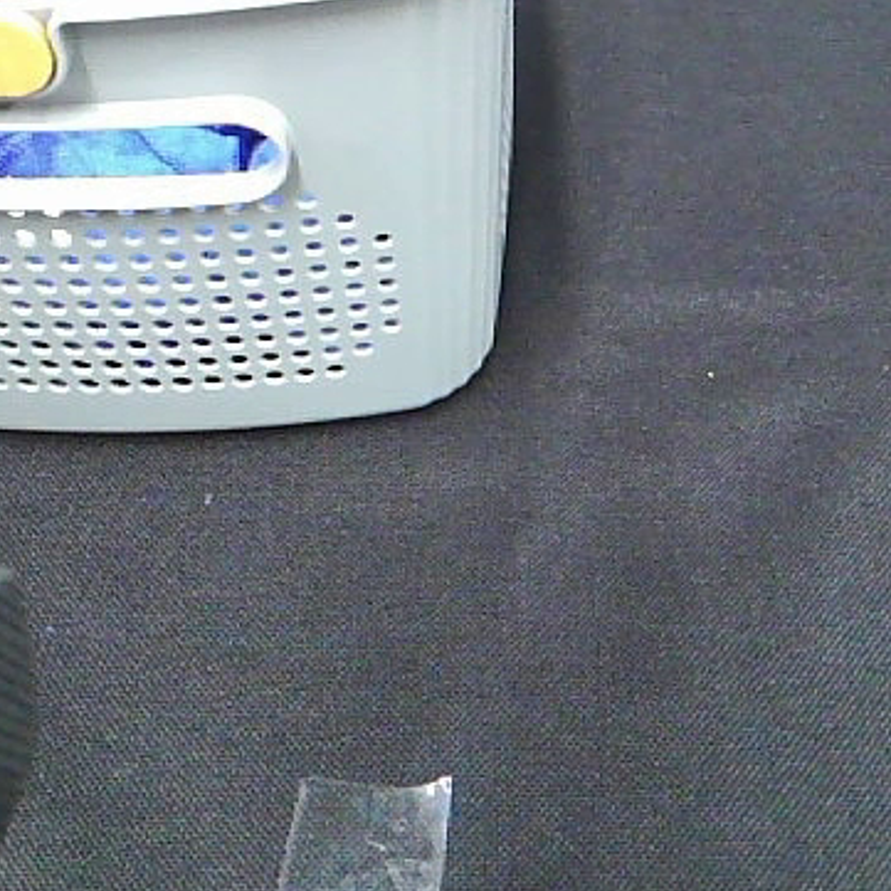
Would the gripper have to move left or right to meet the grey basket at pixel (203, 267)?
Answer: left
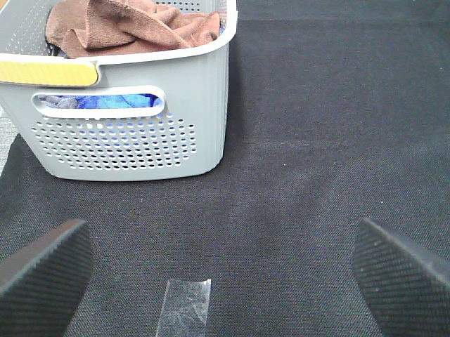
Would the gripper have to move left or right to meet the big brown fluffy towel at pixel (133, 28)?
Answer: left
